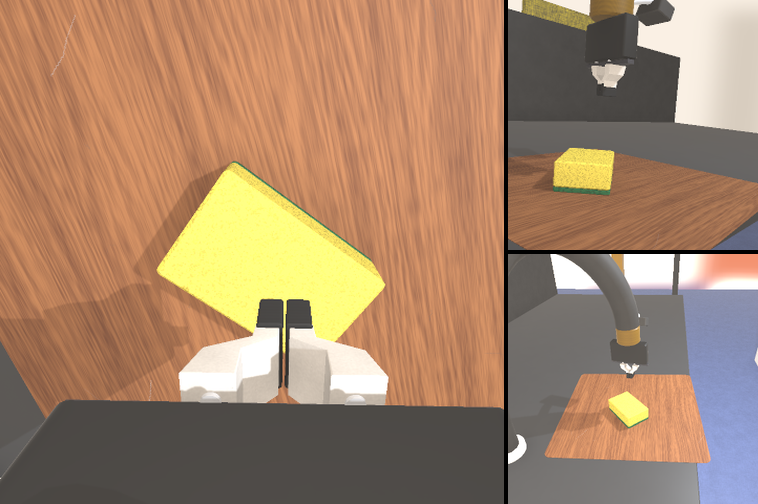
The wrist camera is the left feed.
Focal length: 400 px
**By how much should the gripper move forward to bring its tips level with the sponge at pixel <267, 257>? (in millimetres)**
around 87 mm

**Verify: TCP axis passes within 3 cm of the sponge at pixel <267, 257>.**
yep

